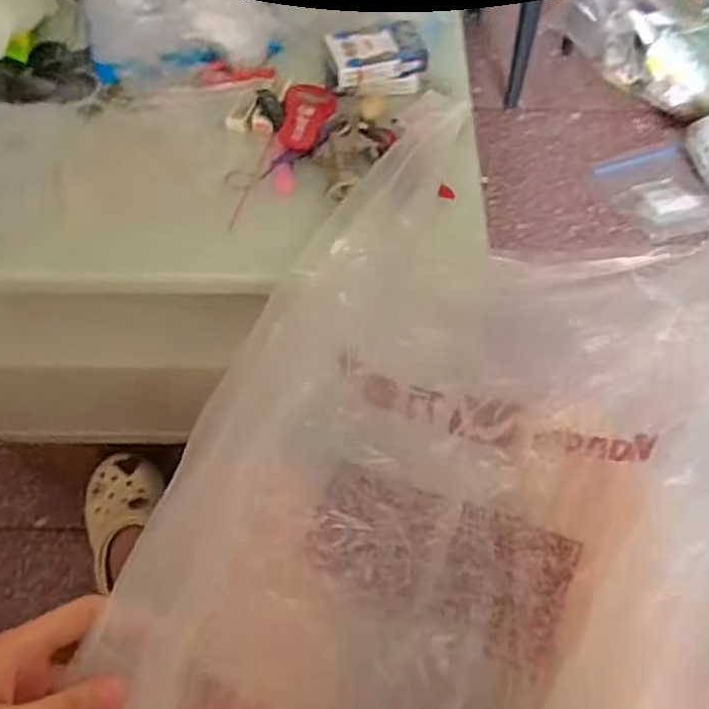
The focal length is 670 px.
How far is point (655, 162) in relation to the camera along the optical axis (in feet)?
4.458

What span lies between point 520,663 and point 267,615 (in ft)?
0.465

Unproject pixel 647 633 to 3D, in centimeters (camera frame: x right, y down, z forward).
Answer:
(14.3, 13.6, 32.9)

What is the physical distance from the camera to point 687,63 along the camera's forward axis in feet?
4.370

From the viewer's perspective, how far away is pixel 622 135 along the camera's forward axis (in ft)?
4.663

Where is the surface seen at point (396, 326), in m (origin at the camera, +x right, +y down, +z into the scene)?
(0.029, -0.019, 0.459)

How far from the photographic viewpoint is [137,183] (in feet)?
1.953

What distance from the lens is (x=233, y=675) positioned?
13.27 inches

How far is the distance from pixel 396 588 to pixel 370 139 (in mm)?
396

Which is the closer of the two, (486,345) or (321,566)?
(321,566)

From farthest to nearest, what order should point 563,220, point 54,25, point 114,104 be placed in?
point 563,220 > point 54,25 > point 114,104

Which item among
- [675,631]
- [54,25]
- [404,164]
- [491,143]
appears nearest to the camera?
[675,631]

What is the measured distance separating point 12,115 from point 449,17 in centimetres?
45.0

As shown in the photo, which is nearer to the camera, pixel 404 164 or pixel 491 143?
pixel 404 164

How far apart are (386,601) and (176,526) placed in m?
0.124

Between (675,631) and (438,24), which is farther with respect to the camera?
(438,24)

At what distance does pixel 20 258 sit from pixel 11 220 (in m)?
0.034

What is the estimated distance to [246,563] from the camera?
364mm

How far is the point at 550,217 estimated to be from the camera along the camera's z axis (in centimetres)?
127.7

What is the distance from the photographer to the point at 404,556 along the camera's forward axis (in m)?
0.380

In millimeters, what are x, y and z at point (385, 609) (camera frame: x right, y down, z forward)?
(17, 140, 369)

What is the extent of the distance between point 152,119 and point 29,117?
126mm

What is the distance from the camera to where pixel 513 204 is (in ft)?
4.315
